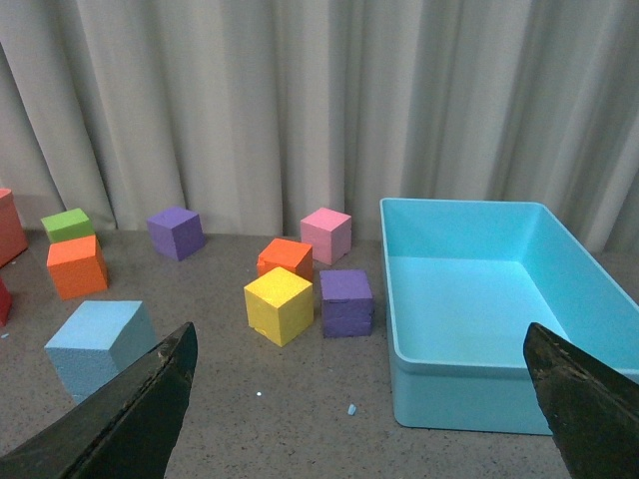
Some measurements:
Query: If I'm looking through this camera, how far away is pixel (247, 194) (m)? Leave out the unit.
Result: 0.678
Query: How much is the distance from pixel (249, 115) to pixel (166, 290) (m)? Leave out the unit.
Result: 0.291
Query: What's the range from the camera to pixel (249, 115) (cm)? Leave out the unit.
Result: 60.8
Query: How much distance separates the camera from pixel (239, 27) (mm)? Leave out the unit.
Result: 545
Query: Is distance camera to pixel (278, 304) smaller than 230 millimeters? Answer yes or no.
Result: no
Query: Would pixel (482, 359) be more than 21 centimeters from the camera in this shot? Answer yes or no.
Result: yes
